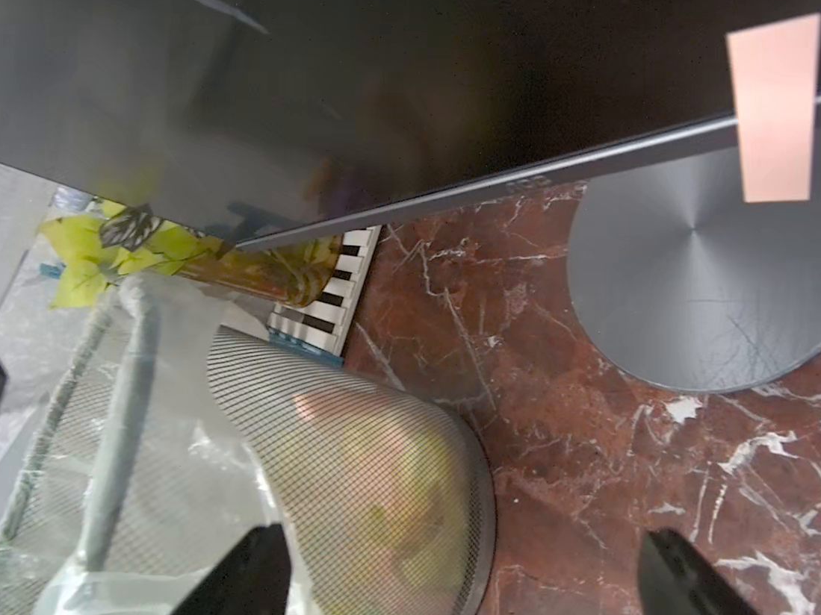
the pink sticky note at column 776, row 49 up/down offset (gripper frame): Up by 0.075 metres
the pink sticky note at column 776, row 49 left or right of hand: Right
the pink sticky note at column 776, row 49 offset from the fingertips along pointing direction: 0.078 metres
